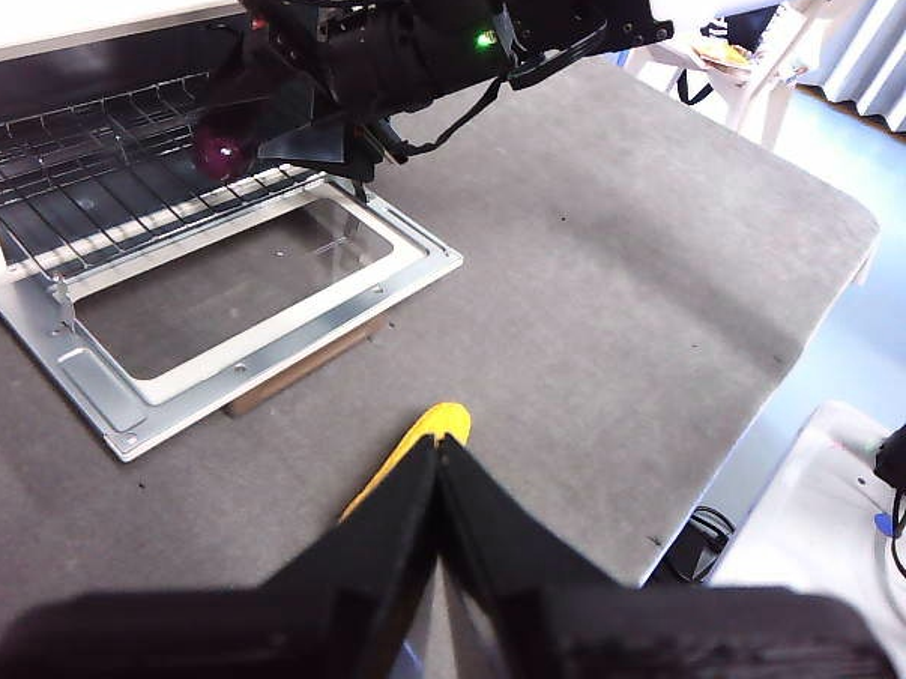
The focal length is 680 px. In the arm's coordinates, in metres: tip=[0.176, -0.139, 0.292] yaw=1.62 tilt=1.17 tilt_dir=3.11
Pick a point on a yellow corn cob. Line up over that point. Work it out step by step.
Yellow corn cob: pixel (449, 418)
Spot straight below the gripper: below the image
Gap right in the image ≈ 0.052 m
Gap up in the image ≈ 0.208 m
Image right, in the arm's axes = (cos(yaw), sin(yaw)) = (cos(1.62), sin(1.62)) = (-0.049, 0.999)
Image up, in the arm's axes = (-sin(yaw), cos(yaw)) = (-0.999, -0.049)
Move = gap right × image right + gap up × image up = 0.052 × (-0.049, 0.999) + 0.208 × (-0.999, -0.049) = (-0.210, 0.042) m
New position = tip + move = (0.176, -0.139) + (-0.210, 0.042) = (-0.034, -0.097) m
Distance to move = √((-0.210)² + 0.042²) = 0.214 m
Already lined up (within 0.02 m)? 0.214 ≥ 0.02, so no
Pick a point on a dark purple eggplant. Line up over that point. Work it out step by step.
Dark purple eggplant: pixel (223, 152)
Spot straight below the gripper: below the image
Gap right in the image ≈ -0.122 m
Gap up in the image ≈ 0.366 m
Image right, in the arm's axes = (cos(yaw), sin(yaw)) = (cos(1.62), sin(1.62)) = (-0.049, 0.999)
Image up, in the arm's axes = (-sin(yaw), cos(yaw)) = (-0.999, -0.049)
Move = gap right × image right + gap up × image up = -0.122 × (-0.049, 0.999) + 0.366 × (-0.999, -0.049) = (-0.360, -0.140) m
New position = tip + move = (0.176, -0.139) + (-0.360, -0.140) = (-0.184, -0.279) m
Distance to move = √((-0.360)² + (-0.140)²) = 0.386 m
Already lined up (within 0.02 m)? 0.386 ≥ 0.02, so no
